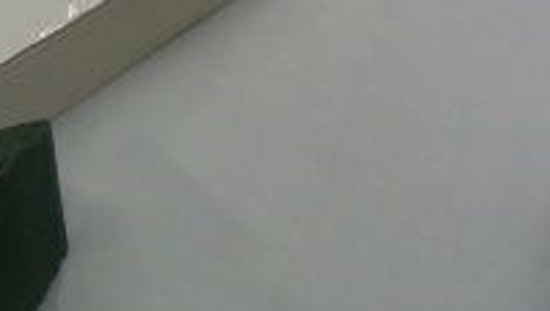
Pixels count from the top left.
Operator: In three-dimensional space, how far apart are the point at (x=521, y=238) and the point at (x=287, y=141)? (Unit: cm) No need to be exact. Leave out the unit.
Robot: 4
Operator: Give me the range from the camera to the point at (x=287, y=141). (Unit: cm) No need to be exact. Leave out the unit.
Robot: 10
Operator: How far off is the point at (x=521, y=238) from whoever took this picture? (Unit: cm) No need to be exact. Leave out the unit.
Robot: 10
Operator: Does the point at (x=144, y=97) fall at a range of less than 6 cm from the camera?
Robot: No.
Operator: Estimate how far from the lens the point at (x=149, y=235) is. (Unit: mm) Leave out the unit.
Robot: 98
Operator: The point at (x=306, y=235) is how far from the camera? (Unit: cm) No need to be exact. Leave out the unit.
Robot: 10
